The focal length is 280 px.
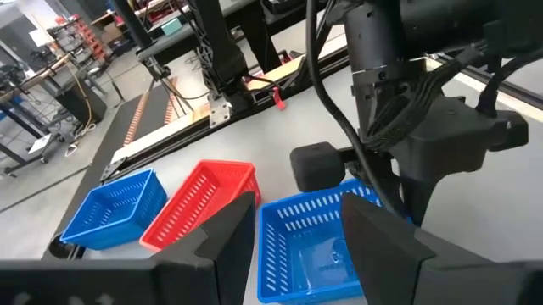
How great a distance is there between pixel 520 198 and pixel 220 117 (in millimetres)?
529

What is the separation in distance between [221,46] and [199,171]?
22.3 cm

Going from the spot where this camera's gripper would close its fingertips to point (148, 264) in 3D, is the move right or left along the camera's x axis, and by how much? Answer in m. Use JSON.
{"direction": "left", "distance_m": 0.026}

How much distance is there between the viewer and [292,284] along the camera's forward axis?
0.302 metres

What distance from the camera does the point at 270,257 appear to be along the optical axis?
0.979 ft

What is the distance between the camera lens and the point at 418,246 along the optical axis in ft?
0.208

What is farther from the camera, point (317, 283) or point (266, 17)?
point (266, 17)

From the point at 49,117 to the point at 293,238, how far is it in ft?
17.020

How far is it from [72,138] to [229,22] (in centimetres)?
407.1

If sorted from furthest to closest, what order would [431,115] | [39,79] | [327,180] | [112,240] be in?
[39,79], [112,240], [327,180], [431,115]

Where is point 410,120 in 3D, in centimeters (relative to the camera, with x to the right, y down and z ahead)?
(8.6, -2.2, 17.3)

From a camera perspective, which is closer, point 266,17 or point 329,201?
point 329,201

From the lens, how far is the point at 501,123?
15.3 cm

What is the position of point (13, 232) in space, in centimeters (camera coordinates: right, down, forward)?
(-256.1, 76.3, 267.3)

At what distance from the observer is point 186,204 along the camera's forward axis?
412 millimetres

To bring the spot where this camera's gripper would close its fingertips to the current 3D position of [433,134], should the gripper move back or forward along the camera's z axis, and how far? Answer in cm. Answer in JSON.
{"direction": "forward", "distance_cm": 5.1}

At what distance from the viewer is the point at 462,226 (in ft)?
0.903

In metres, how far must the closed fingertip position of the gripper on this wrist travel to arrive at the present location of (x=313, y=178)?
0.097

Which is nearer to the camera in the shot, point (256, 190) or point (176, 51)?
point (256, 190)

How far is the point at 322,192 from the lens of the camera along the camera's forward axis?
1.013ft

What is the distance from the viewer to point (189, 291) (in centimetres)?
4.5

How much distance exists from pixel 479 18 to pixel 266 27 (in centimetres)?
89.5

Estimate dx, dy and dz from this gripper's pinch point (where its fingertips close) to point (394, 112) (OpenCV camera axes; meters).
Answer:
(0.075, -0.049, 0.083)

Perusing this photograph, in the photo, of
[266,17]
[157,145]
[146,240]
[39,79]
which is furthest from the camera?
[39,79]

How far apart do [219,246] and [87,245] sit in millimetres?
519

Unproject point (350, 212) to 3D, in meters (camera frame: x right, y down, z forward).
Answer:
(0.026, 0.020, 0.094)

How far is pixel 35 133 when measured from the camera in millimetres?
4029
